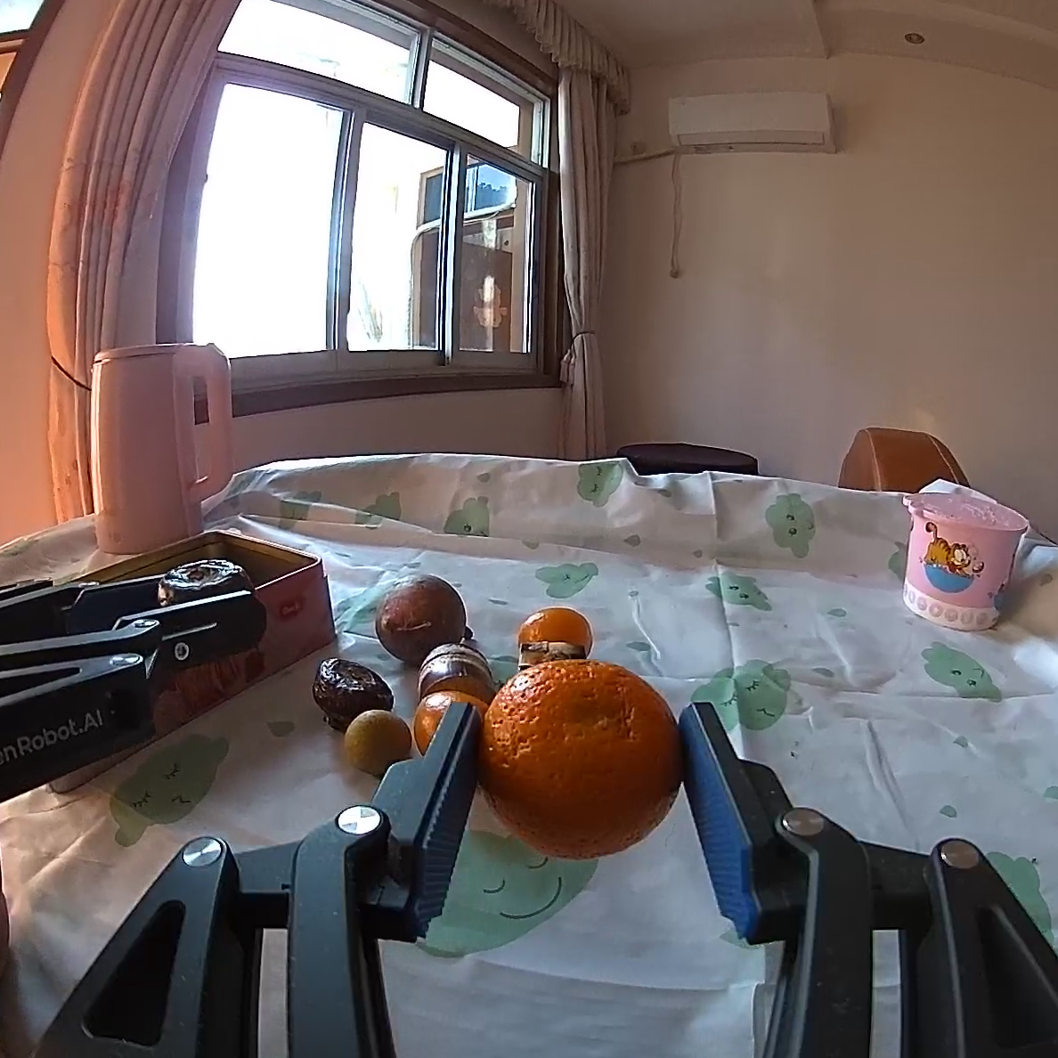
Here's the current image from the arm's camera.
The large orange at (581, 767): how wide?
~1.6 inches
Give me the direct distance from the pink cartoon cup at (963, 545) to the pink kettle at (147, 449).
~28.3 inches
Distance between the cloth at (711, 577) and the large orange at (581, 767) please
~12.8 inches
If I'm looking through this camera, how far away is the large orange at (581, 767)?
~3.9 inches
